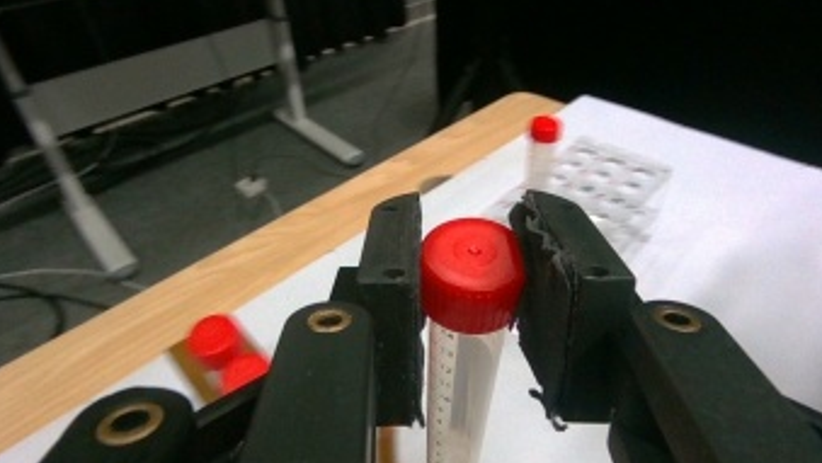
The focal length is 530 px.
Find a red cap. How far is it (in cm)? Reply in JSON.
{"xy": [474, 272], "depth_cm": 8.4}
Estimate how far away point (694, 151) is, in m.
0.551
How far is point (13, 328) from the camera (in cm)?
122.2
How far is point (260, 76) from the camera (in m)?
2.322
